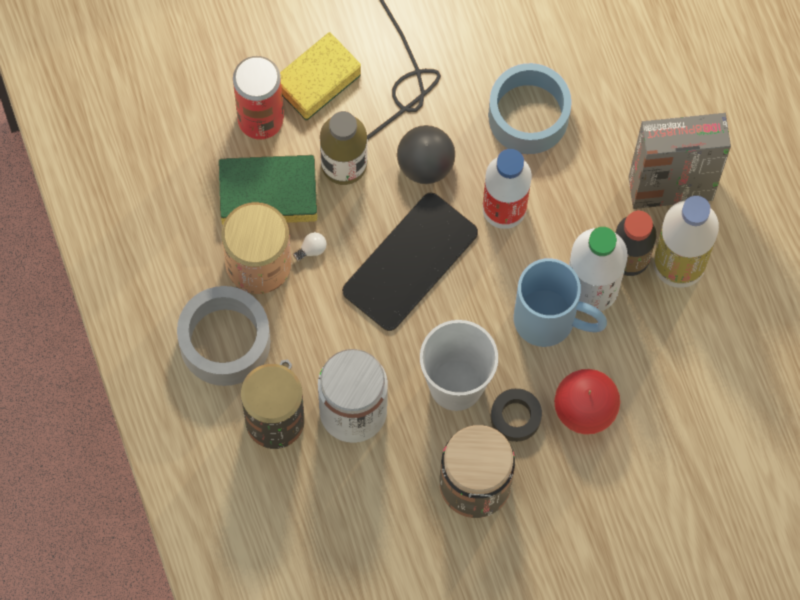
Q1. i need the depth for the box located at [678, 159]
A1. 3.31 metres

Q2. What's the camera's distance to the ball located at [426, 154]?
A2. 3.40 metres

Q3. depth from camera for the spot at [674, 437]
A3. 3.38 metres

